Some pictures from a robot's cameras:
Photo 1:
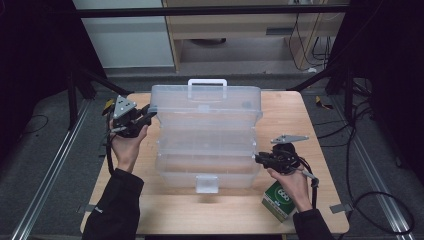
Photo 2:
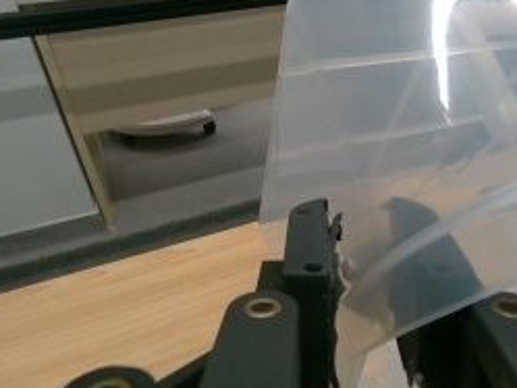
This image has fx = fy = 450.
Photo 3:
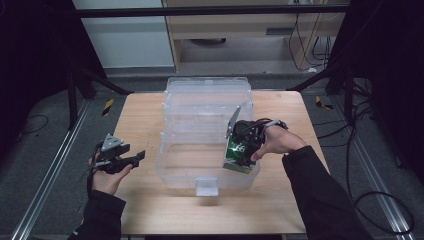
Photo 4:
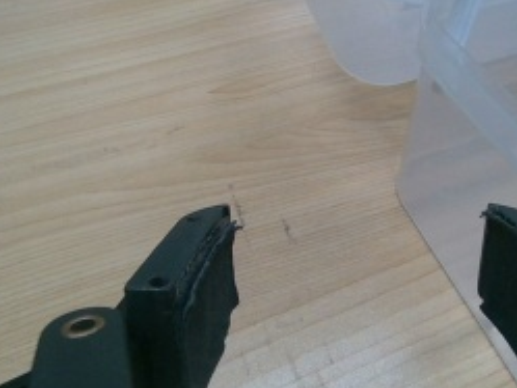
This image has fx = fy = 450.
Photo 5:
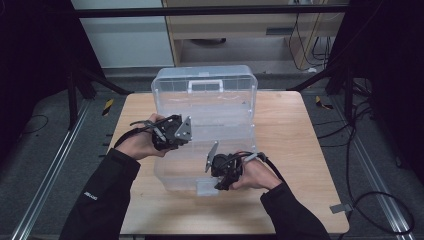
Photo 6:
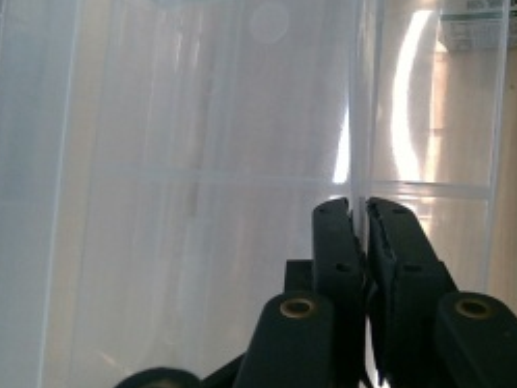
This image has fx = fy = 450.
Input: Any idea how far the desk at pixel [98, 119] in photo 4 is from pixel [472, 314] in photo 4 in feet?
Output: Around 0.8ft.
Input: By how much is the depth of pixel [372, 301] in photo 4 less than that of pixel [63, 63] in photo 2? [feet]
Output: 3.4ft.
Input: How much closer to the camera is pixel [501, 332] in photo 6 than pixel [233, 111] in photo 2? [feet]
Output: 6.8ft.
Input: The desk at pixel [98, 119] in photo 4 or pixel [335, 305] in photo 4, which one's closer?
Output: Pixel [335, 305] in photo 4.
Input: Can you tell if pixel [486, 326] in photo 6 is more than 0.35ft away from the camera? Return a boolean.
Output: False
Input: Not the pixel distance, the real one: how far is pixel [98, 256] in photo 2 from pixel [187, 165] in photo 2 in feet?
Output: Around 1.7ft.
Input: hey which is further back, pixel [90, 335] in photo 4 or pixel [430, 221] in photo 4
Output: Pixel [430, 221] in photo 4.
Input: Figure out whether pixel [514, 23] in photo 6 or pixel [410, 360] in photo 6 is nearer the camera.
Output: Pixel [410, 360] in photo 6.
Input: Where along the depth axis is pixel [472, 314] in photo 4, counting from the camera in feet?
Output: Around 0.6ft.
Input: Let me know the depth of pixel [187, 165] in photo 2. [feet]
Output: Around 5.8ft.
